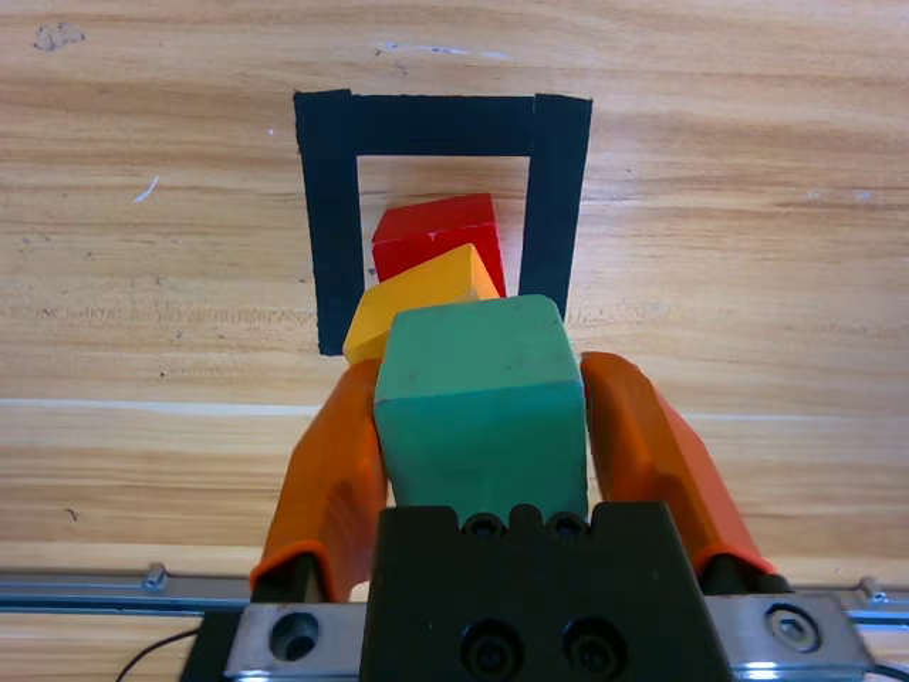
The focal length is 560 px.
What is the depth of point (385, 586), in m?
0.070
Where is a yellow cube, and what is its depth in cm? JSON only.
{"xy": [419, 297], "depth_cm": 14.2}
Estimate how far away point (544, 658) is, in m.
0.061
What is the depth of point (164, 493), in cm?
27.8
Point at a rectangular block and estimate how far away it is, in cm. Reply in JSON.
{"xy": [441, 232], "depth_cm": 17.2}
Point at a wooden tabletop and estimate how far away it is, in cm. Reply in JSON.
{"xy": [739, 198], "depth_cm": 20.6}
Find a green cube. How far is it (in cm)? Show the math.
Pixel: (483, 405)
Edge pixels: (375, 415), (583, 405)
Apparent span = sqrt((583 - 375)^2 + (415 - 405)^2) = 208 px
Real span: about 4.1 cm
Distance = focal length * real span / apparent span = 560 * 4.1 / 208 = 11.0 cm
